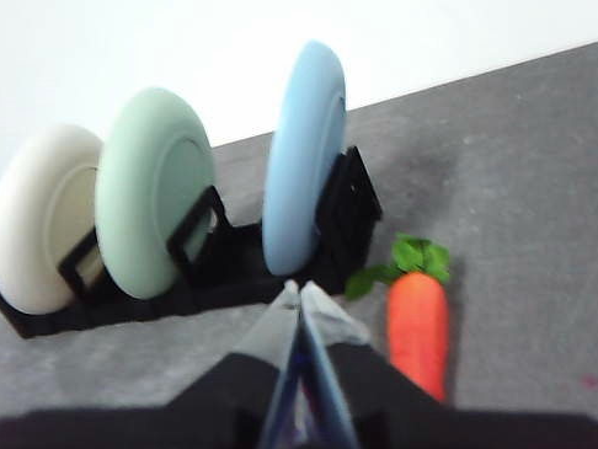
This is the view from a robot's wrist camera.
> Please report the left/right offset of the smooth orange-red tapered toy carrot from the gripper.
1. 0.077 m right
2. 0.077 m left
1.
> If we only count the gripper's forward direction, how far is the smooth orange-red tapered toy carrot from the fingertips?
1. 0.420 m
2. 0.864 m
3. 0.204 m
3.
